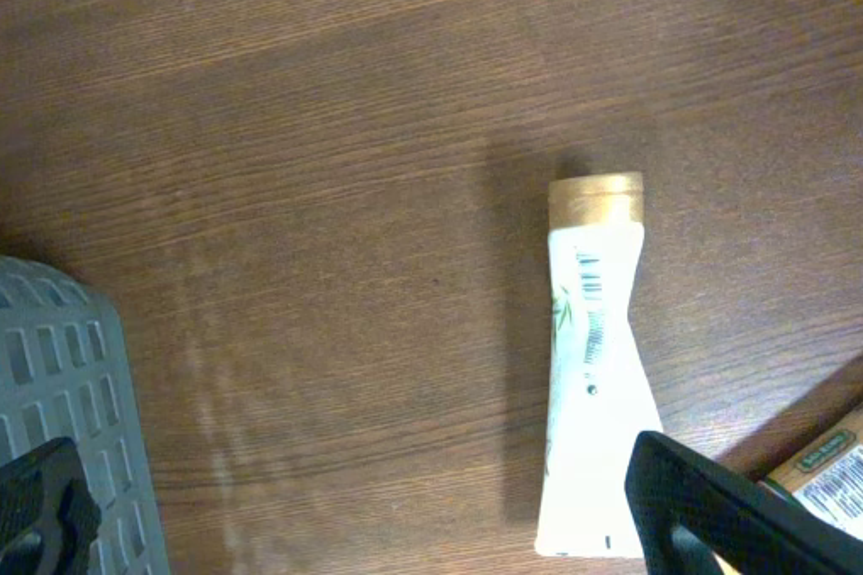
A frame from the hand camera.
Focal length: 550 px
Q1. Turned upside down by a half turn, would the image show the white tube in its right half?
A1. no

Q2. With a dark bar growing down from the image's top, would the white tube stay uncovered longer than the gold cap at (601, 199)?
A2. yes

Q3. Which side should I shove the white tube from, right or left, so it slides out of the frame across the closer side edge?
A3. left

